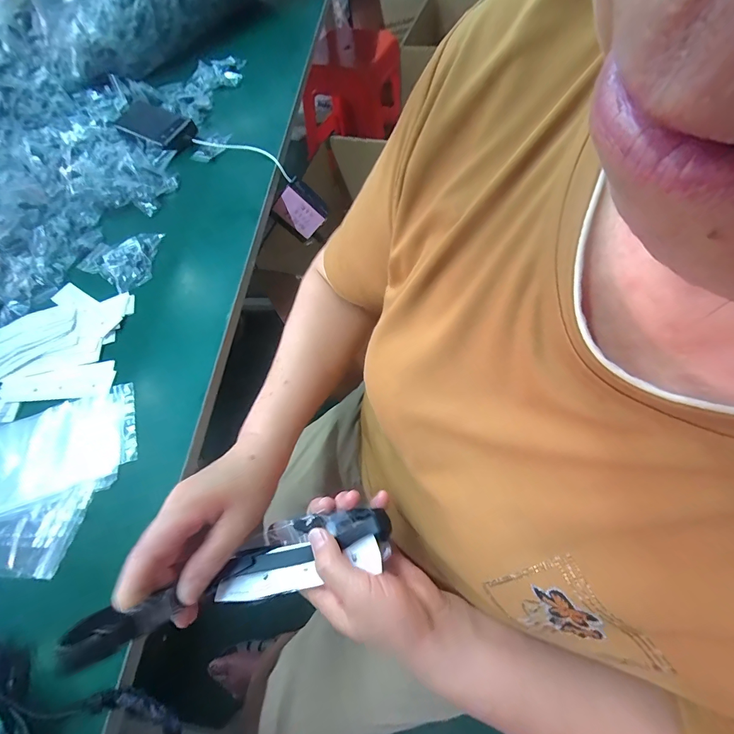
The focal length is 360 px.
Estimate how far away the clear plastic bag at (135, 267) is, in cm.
50.4
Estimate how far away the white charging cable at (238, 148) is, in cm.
60.1
